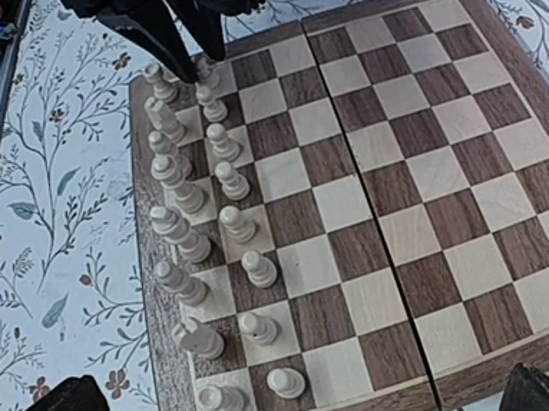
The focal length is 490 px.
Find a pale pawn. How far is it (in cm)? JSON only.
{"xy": [237, 188], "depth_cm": 29.1}
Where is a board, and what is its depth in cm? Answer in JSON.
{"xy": [446, 231], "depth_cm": 25.9}
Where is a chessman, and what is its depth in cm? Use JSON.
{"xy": [192, 335], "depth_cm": 23.4}
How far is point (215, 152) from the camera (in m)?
0.312
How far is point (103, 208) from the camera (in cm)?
34.1
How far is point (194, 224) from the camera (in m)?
0.293
